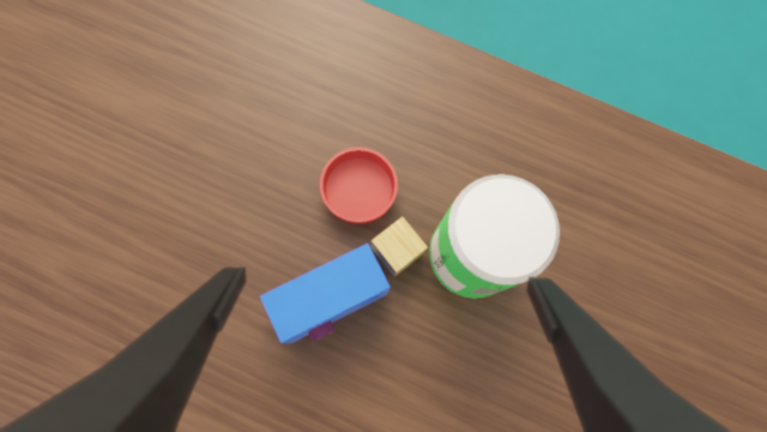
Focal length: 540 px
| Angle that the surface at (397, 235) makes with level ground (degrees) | 0° |
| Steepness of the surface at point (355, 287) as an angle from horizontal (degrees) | 0° |
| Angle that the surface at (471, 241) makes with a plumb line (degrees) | 90° |
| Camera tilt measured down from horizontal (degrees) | 76° |
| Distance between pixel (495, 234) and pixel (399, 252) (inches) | 4 inches |
